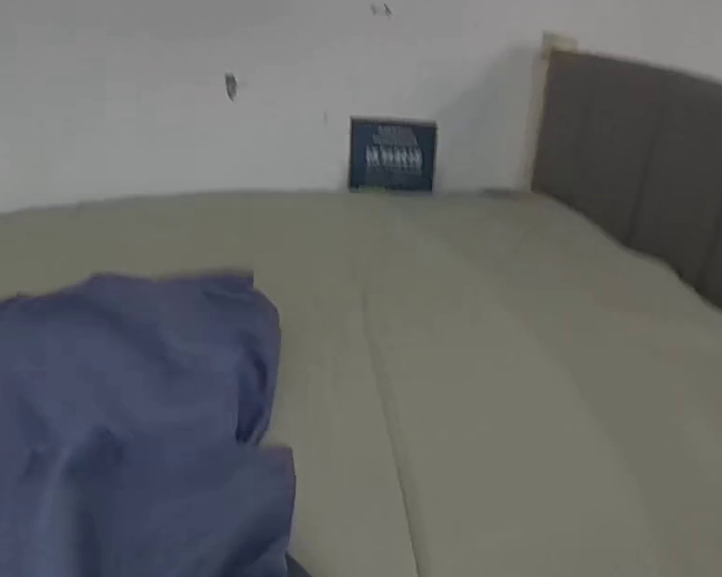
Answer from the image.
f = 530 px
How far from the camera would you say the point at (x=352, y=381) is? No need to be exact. 39 centimetres.
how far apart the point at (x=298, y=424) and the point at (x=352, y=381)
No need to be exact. 7 centimetres.
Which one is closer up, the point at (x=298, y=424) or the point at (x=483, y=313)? The point at (x=298, y=424).
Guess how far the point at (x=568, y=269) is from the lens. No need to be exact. 65 centimetres.
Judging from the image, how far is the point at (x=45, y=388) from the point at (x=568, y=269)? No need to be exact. 59 centimetres.
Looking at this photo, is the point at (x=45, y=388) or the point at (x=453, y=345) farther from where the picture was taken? The point at (x=453, y=345).
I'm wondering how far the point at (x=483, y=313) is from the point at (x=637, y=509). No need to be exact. 25 centimetres.
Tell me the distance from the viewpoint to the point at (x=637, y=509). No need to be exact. 30 centimetres.
